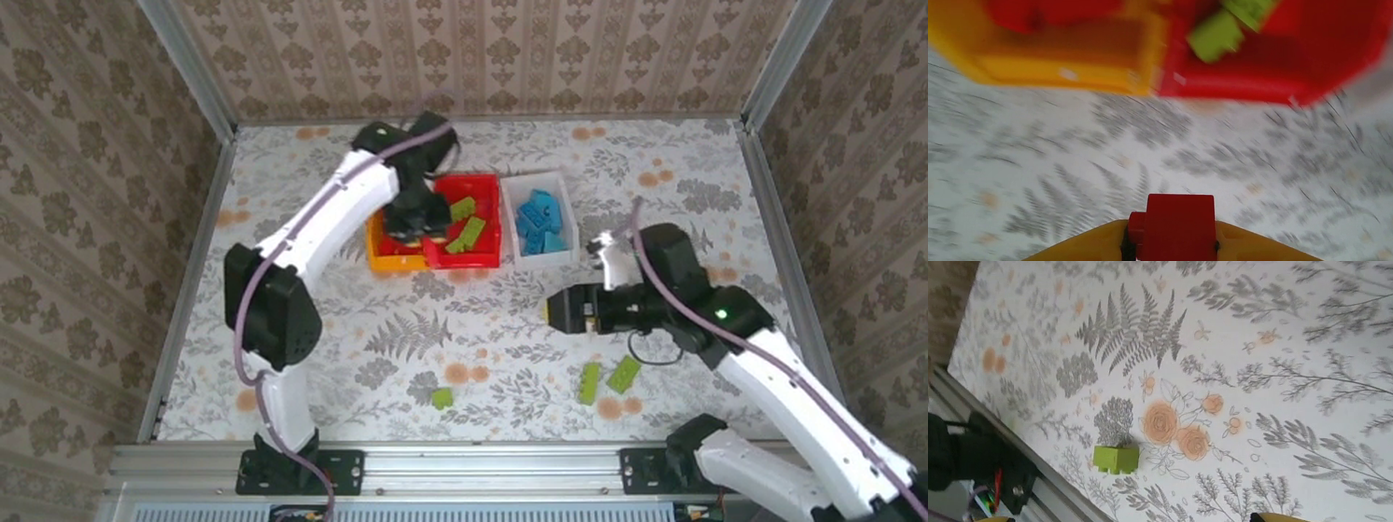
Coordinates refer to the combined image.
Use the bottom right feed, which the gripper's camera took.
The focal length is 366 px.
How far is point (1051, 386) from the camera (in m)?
0.468
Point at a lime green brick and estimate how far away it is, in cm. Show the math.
Position in the image: (1115, 457)
Opposite edges: (1094, 458), (1138, 458)
Size in the image = 1138 − 1094 = 44 px
Physical size ≈ 4.3 cm
Distance from the camera = focal length × physical size / size in the image = 366 × 4.3 / 44 = 35.8 cm
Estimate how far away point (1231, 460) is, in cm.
29.6
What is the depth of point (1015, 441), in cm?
50.5
